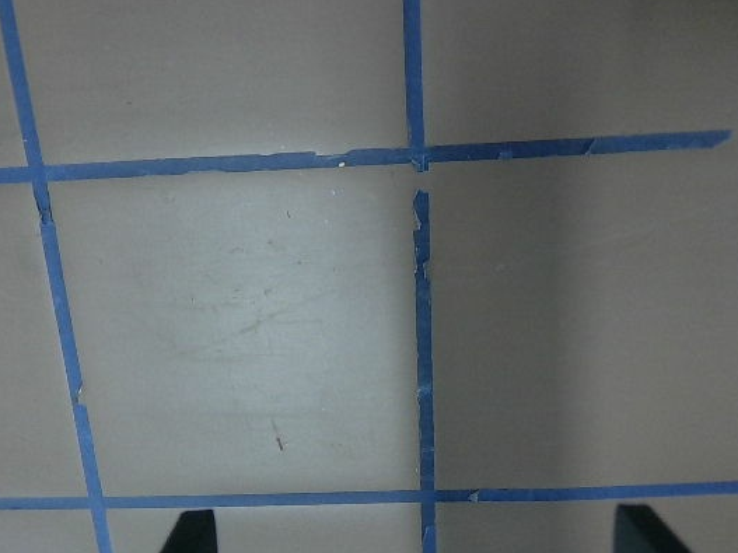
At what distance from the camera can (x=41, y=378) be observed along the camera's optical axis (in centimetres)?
44.3

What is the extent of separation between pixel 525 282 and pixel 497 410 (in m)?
0.09

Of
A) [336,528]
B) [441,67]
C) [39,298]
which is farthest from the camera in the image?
[336,528]

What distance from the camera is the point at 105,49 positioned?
385 mm

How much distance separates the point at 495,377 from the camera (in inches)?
17.06

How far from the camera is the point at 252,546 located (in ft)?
1.55

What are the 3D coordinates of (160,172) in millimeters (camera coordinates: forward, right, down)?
(403, -130, -64)

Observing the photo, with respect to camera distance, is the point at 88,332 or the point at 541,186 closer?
the point at 541,186

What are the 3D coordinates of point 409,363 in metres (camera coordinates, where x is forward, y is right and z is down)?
(0.432, 0.027, 0.058)

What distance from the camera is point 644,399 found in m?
0.43

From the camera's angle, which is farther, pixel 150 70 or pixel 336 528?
pixel 336 528

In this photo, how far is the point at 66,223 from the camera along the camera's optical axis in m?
0.41

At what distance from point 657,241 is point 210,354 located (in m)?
0.30

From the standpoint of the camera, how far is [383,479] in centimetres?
45.5

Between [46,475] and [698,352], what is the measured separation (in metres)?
0.46

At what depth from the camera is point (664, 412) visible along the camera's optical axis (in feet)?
1.43

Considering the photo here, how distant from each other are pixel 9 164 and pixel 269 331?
7.61 inches

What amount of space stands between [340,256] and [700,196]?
22.3cm

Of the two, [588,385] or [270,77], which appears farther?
[588,385]

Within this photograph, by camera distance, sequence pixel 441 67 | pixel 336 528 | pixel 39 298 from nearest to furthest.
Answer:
pixel 441 67
pixel 39 298
pixel 336 528

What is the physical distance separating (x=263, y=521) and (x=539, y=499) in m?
0.20

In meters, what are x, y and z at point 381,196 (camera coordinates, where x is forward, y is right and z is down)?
(0.404, 0.008, -0.049)

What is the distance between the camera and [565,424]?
0.44 m
